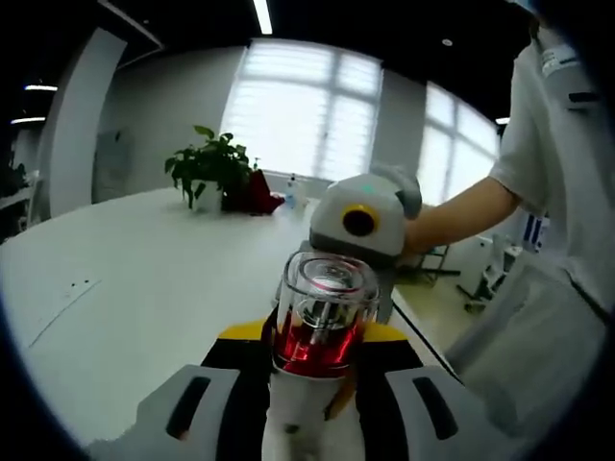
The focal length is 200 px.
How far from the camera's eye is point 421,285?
2.213 m

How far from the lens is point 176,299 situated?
0.818 ft

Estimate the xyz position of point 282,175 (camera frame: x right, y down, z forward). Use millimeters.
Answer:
(-325, -619, 2231)

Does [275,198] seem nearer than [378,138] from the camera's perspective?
Yes

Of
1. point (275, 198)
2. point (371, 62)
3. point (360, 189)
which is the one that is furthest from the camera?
point (371, 62)

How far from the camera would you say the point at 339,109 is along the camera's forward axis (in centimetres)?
207.9

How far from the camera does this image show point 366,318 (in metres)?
0.082

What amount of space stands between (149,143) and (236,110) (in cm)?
129.2

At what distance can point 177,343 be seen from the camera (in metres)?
0.176

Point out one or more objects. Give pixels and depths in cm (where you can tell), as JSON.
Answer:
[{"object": "potted plant", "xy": [207, 168], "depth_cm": 64.3}, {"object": "small bottle", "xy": [289, 190]}, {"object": "white table", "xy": [125, 279]}, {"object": "white shirt", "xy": [557, 192]}]

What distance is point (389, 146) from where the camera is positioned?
2199 millimetres

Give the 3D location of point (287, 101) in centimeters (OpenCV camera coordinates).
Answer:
(-27.9, -149.7, 201.7)

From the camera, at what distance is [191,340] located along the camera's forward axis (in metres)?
0.190

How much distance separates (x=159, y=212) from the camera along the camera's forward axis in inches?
24.31

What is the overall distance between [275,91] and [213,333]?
250.6cm

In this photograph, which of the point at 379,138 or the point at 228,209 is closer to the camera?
the point at 228,209

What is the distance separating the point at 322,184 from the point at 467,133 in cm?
245.1

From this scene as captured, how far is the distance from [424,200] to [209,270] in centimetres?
271.8
